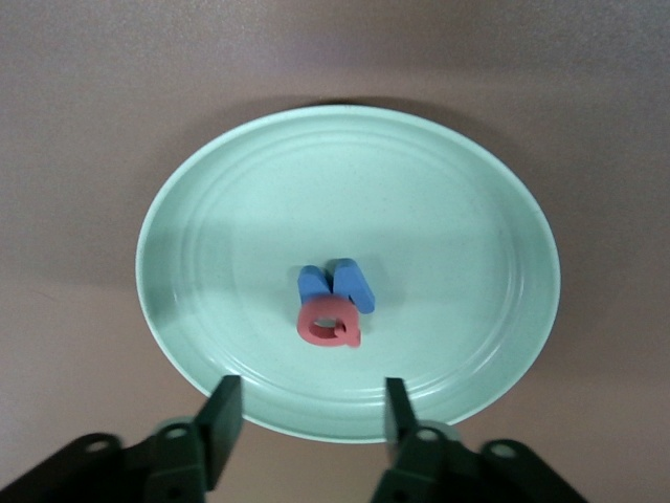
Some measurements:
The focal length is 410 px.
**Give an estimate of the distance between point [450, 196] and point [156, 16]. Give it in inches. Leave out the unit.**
5.6

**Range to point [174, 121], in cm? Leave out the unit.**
17.8

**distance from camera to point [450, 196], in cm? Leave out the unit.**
18.3

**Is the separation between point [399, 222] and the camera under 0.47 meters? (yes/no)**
yes

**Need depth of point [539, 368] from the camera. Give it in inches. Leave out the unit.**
9.7

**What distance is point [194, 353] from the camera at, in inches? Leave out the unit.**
9.0

